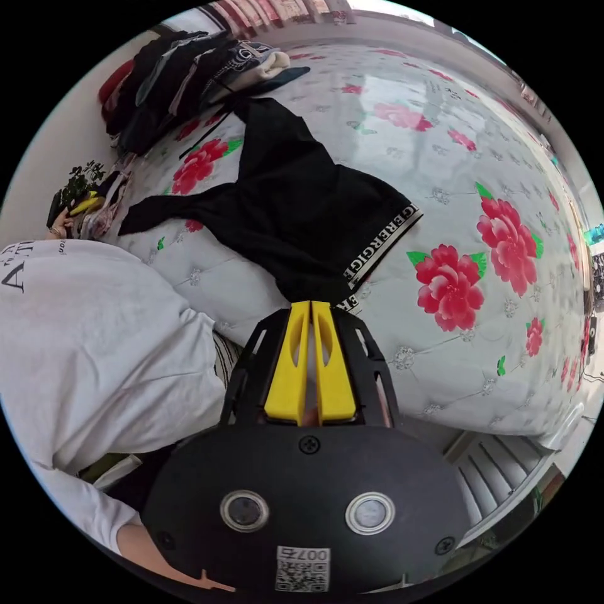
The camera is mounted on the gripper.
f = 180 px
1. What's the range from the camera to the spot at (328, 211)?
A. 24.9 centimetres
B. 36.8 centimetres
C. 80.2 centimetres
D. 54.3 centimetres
A
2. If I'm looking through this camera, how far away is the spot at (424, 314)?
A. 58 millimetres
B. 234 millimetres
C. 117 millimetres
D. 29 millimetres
B
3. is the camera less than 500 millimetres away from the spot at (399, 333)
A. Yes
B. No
A
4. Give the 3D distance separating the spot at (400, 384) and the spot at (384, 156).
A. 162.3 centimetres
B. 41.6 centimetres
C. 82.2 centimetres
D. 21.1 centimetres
B
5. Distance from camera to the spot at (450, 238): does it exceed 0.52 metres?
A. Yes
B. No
B
